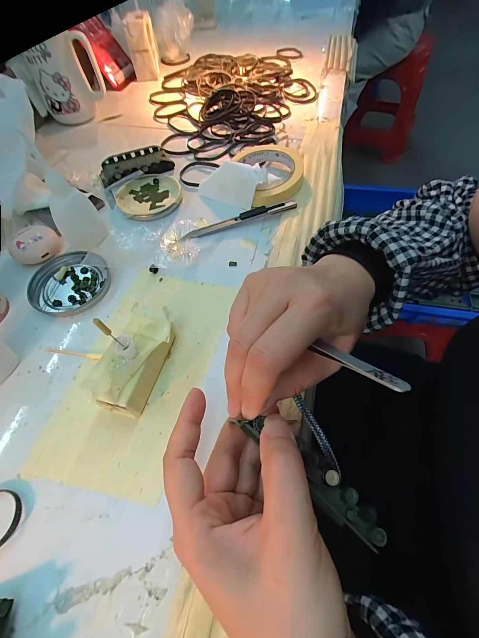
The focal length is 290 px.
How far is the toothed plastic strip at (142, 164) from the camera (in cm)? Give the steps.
Opposite edges: (101, 181), (173, 161)
True size parallel to the image plane ≈ 10.3 cm
Size in pixels = √((173 - 101)² + (181 - 161)²) = 75 px
Depth = focal length · true size / size in pixels = 290 · 10.3 / 75 = 39.8 cm
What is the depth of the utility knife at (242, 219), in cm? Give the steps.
Opposite edges: (180, 238), (296, 202)
True size parallel to the image plane ≈ 14.1 cm
Size in pixels = √((296 - 180)² + (238 - 202)²) = 121 px
Depth = focal length · true size / size in pixels = 290 · 14.1 / 121 = 33.8 cm
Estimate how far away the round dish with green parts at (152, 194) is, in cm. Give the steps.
Opposite edges: (115, 197), (182, 197)
True size parallel to the image plane ≈ 8.5 cm
Size in pixels = 182 - 115 = 67 px
Depth = focal length · true size / size in pixels = 290 · 8.5 / 67 = 36.8 cm
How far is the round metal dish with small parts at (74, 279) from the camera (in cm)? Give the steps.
Opposite edges: (27, 284), (110, 284)
True size parallel to the image plane ≈ 8.5 cm
Size in pixels = 110 - 27 = 83 px
Depth = focal length · true size / size in pixels = 290 · 8.5 / 83 = 29.7 cm
